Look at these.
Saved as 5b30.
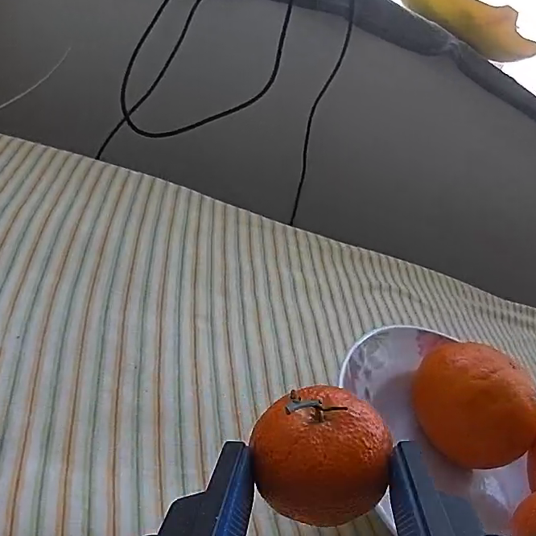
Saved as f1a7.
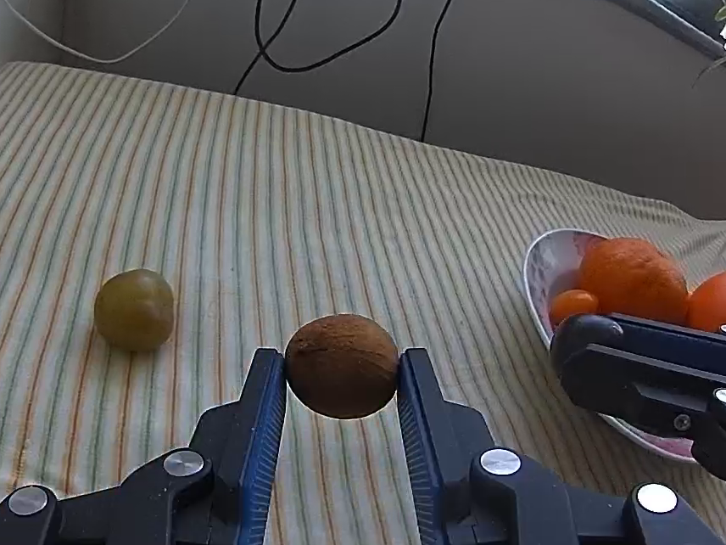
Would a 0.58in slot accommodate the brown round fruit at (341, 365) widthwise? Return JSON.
{"result": false}

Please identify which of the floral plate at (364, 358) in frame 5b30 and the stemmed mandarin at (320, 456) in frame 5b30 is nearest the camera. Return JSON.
{"result": "stemmed mandarin"}

